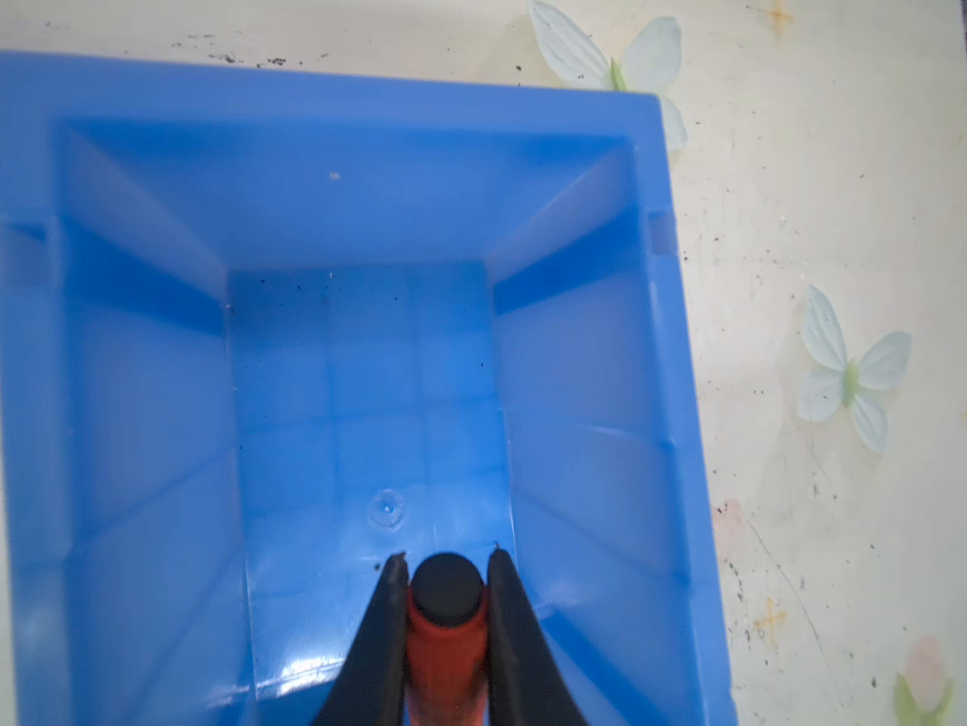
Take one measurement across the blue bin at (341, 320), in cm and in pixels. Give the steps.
Actual size ≈ 15.3 cm
Edge pixels: (0, 389), (693, 389)
Apparent size = 693 - 0 = 693 px
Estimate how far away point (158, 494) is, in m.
0.11
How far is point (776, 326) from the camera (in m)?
0.27
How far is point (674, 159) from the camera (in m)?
0.26
